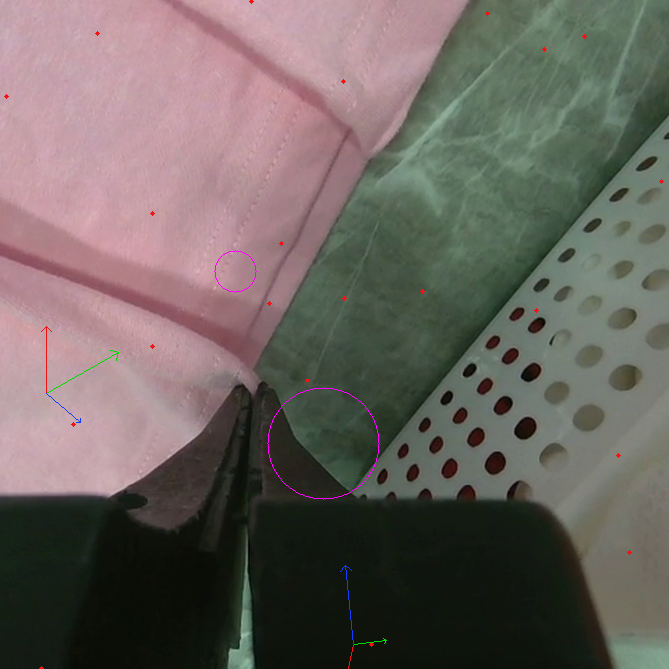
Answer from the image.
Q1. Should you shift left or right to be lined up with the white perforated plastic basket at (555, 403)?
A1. Right, that's it.

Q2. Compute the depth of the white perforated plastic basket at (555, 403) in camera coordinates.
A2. I'd estimate 132 mm.

